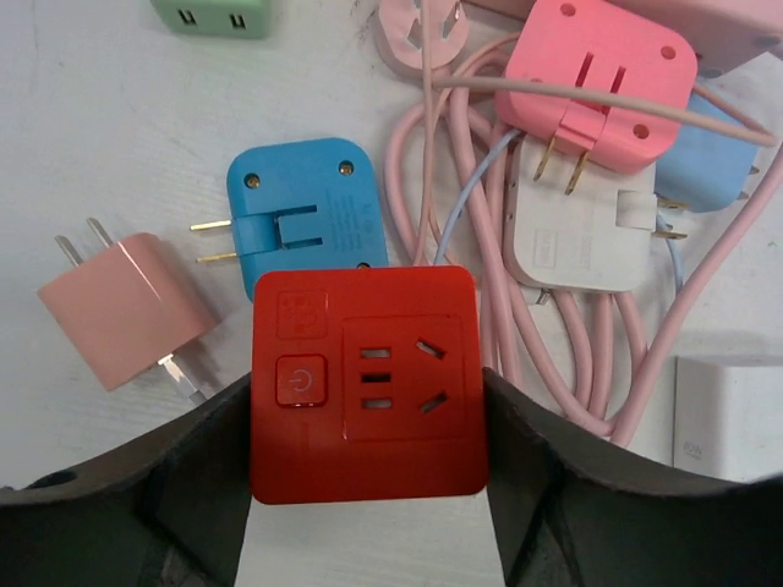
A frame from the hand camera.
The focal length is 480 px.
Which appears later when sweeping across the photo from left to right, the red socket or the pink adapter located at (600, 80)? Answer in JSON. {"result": "the pink adapter"}
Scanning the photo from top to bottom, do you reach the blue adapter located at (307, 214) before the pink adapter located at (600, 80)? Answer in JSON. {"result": "no"}
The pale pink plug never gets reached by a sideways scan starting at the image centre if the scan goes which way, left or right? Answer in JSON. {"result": "right"}
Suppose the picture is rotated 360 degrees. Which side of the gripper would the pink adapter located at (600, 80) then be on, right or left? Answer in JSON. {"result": "right"}
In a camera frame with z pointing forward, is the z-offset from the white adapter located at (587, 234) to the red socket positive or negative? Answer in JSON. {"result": "negative"}
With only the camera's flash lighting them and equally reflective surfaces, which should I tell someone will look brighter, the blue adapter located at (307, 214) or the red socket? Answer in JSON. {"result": "the red socket"}
